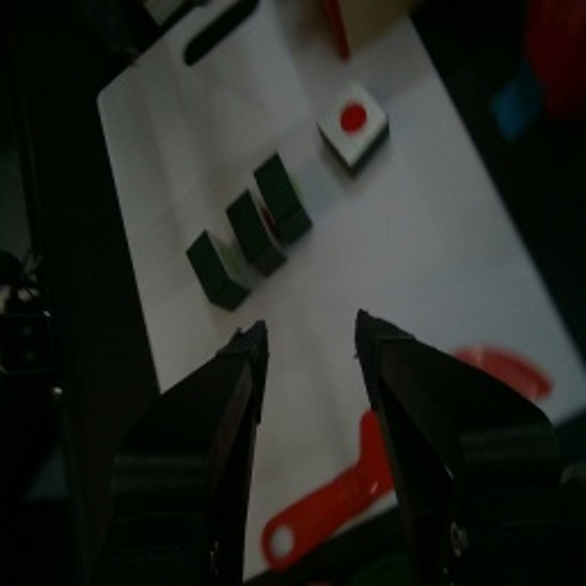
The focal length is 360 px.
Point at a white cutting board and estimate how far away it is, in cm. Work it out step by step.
Position in the image: (424, 241)
Edge pixels: (150, 330), (481, 164)
Size in pixels = sqrt((481 - 150)**2 + (330 - 164)**2) = 370 px
Real size ~ 27.2 cm
Distance from the camera = focal length * real size / size in pixels = 360 * 27.2 / 370 = 26.5 cm
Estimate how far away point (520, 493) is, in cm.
7.1
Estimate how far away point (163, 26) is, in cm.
34.6
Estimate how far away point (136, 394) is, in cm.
29.8
